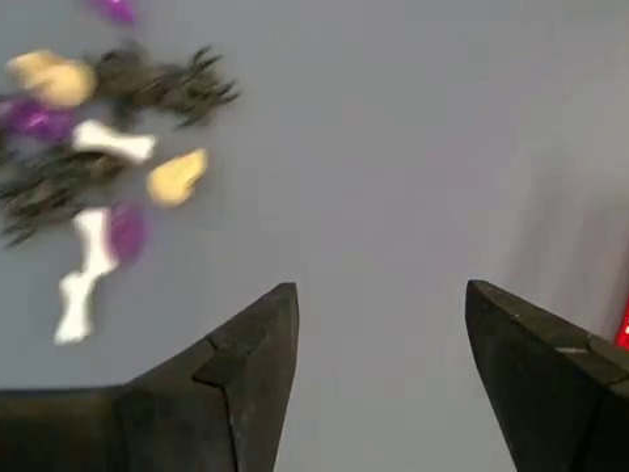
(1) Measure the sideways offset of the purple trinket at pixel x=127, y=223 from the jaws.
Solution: Probably 9.4 cm to the left.
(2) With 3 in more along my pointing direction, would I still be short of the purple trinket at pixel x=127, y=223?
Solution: Nope.
